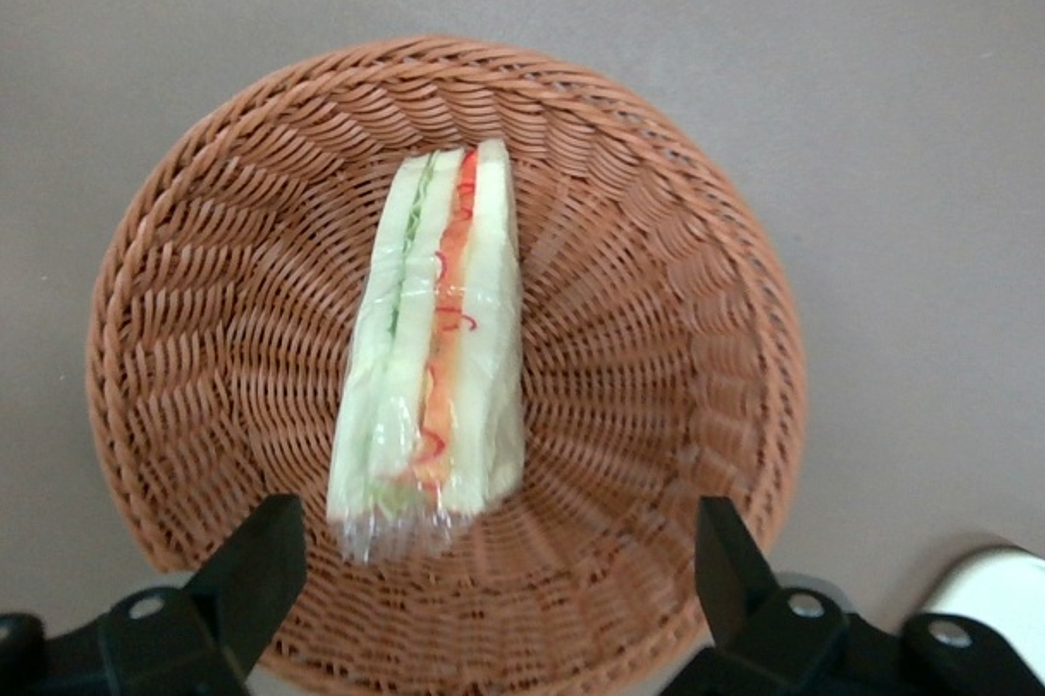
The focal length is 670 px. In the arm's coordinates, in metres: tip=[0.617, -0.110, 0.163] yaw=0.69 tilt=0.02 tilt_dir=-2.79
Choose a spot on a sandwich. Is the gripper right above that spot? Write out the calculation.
Sandwich: pixel (433, 354)
Going straight down, the gripper lands at: (527, 386)
Error right in the picture ≈ -0.027 m
Error up in the picture ≈ 0.024 m
Picture right, in the arm's axes = (cos(yaw), sin(yaw)) = (cos(0.69), sin(0.69)) = (0.771, 0.637)
Picture up, in the arm's axes = (-sin(yaw), cos(yaw)) = (-0.637, 0.771)
Move = error right × picture right + error up × picture up = -0.027 × (0.771, 0.637) + 0.024 × (-0.637, 0.771) = (-0.036, 0.001) m
Goal = tip + move = (0.617, -0.110) + (-0.036, 0.001) = (0.581, -0.109) m
Distance to move = √((-0.036)² + 0.001²) = 0.036 m
Lined up (within 0.02 m)? 0.036 ≥ 0.02, so no
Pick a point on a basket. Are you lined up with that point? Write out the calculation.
Basket: pixel (688, 335)
Going straight down, the gripper lands at: (527, 386)
Error right in the picture ≈ 0.071 m
Error up in the picture ≈ 0.010 m
Picture right, in the arm's axes = (cos(yaw), sin(yaw)) = (cos(0.69), sin(0.69)) = (0.771, 0.637)
Picture up, in the arm's axes = (-sin(yaw), cos(yaw)) = (-0.637, 0.771)
Move = error right × picture right + error up × picture up = 0.071 × (0.771, 0.637) + 0.010 × (-0.637, 0.771) = (0.048, 0.053) m
Goal = tip + move = (0.617, -0.110) + (0.048, 0.053) = (0.665, -0.057) m
Distance to move = √(0.048² + 0.053²) = 0.072 m
Lined up (within 0.02 m)? 0.072 ≥ 0.02, so no
